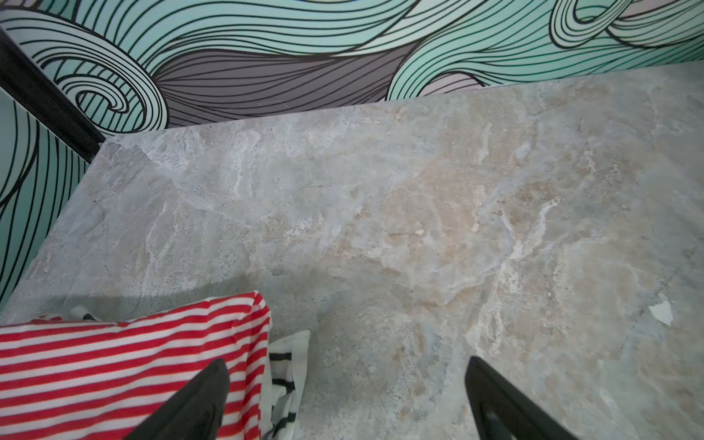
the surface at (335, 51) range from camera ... 320 millimeters.
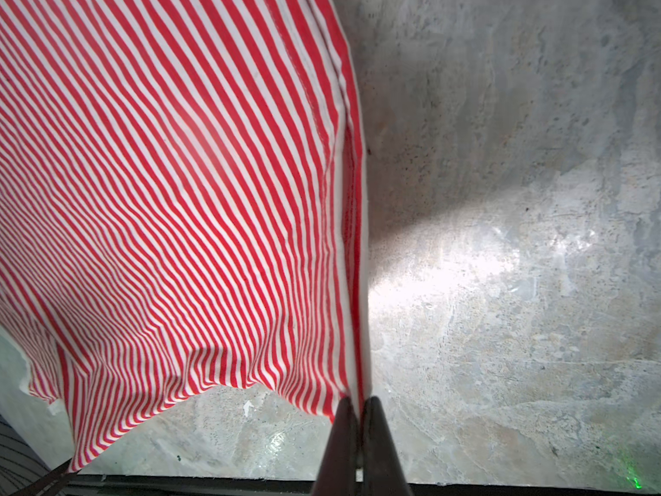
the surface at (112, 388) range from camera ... 301 millimeters.
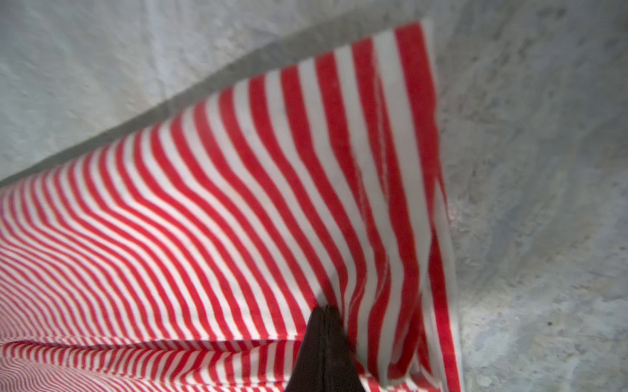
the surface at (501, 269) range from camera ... 79 millimeters.
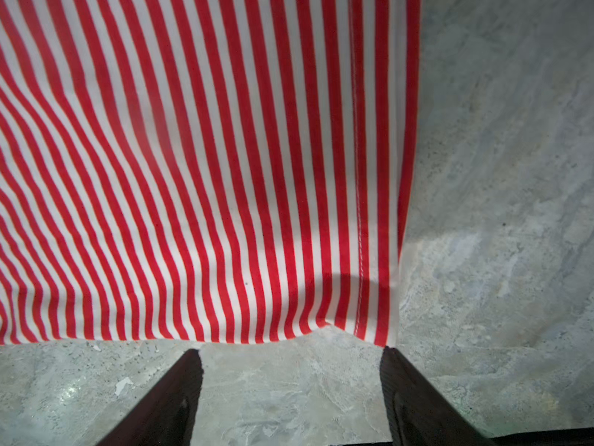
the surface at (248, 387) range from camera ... 174 millimeters.
